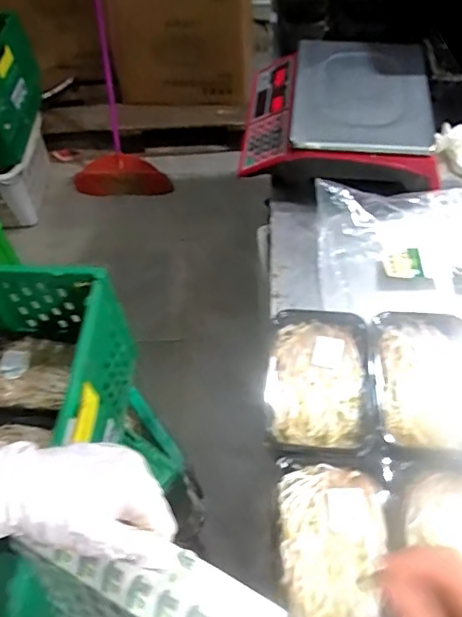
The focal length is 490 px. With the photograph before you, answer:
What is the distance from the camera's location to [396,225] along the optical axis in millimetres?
782

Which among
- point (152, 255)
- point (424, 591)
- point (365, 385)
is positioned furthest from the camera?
point (152, 255)

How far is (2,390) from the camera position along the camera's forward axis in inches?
27.53

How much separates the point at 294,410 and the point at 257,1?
206.1 centimetres

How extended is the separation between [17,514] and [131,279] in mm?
1659

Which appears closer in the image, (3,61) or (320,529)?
(320,529)

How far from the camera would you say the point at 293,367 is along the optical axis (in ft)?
1.989

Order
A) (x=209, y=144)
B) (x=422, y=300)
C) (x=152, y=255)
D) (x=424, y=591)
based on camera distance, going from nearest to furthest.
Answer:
(x=424, y=591) < (x=422, y=300) < (x=152, y=255) < (x=209, y=144)

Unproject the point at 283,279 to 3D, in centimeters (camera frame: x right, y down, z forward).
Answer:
(8.1, -4.6, 76.1)

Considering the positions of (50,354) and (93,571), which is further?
(50,354)

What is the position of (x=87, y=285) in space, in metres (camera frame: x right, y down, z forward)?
(-0.186, -0.030, 0.633)

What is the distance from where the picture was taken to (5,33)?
5.198ft

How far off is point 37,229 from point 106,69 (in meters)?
0.678

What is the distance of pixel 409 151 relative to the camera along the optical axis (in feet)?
2.552

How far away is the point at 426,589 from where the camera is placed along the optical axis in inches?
10.70

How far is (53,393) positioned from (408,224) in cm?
59.9

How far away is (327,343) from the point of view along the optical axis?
0.616 m

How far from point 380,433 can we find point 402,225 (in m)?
0.368

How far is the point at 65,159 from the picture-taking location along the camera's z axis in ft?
7.564

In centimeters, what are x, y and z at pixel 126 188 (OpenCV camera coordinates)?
(-44.4, -50.8, 208.6)

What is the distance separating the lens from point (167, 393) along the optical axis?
1.671 m

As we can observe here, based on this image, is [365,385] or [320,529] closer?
[320,529]
